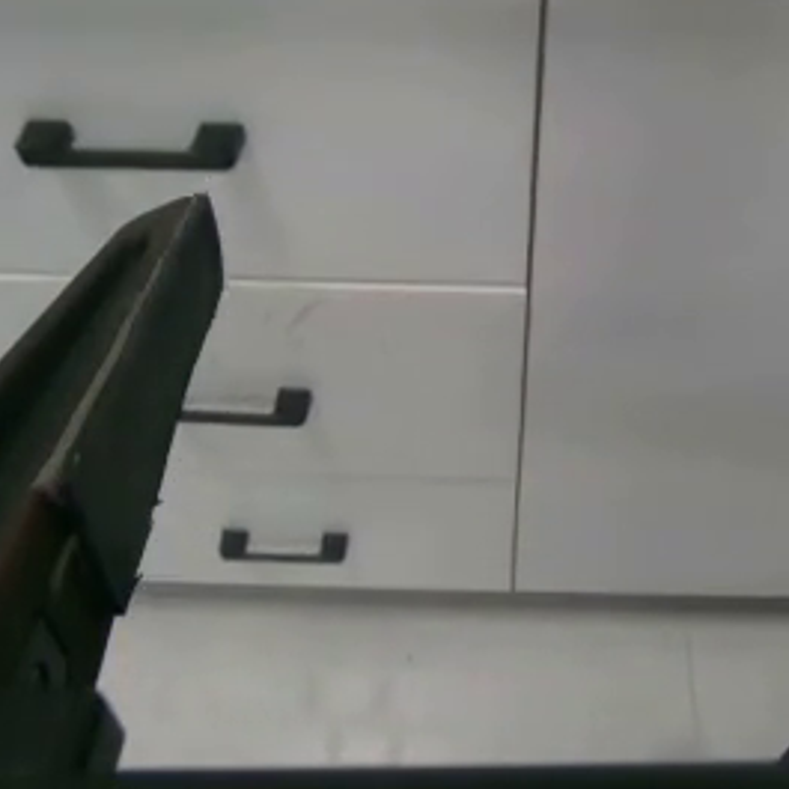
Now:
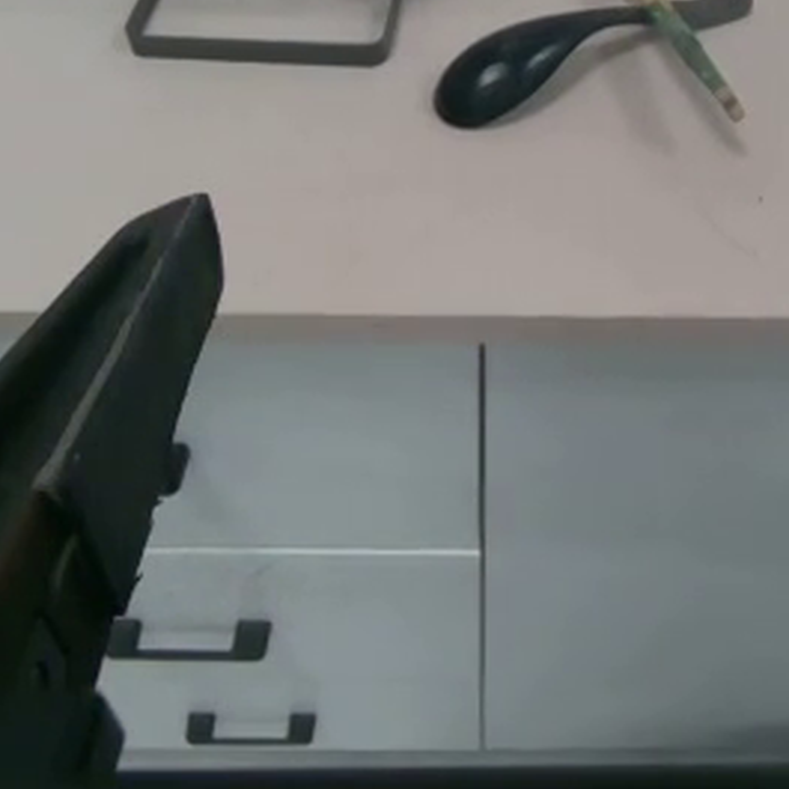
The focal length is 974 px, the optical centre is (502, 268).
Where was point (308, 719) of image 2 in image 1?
[340, 539]
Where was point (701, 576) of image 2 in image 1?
[746, 334]
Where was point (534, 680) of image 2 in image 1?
[570, 496]
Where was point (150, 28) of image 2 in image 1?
out of view
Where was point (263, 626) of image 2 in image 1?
[303, 396]
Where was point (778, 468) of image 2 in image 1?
out of view
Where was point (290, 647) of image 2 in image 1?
[329, 431]
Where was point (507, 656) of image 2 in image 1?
[545, 456]
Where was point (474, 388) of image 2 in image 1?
[535, 27]
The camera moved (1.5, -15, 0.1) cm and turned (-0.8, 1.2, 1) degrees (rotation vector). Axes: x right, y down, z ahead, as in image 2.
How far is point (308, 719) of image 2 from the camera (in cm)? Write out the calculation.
Match in image 1: (340, 539)
Lens distortion: small
Corrected for the turn = (340, 539) rotated by (0.8, -1.2, -1) degrees = (324, 528)
Disparity in y = 528 - 719 = -191 px
Pixels from centre = 528 - 268 = 260 px
Depth = (focal length * move down - pixels from centre * move ahead) / disparity = (974 * (-15) - 260 * 0.1) / (-191) = (-14610 - 26) / (-191) = -14636 / (-191) = 76.6 cm
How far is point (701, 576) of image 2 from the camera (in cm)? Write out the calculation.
Match in image 1: (746, 334)
Lens distortion: small
Corrected for the turn = (746, 334) rotated by (0.8, -1.2, -1) degrees = (725, 316)
Disparity in y = 316 - 576 = -260 px
Pixels from centre = 316 - 268 = 48 px
Depth = (focal length * move down - pixels from centre * move ahead) / disparity = (974 * (-15) - 48 * 0.1) / (-260) = (-14610 - 4.8) / (-260) = -14614.8 / (-260) = 56.2 cm
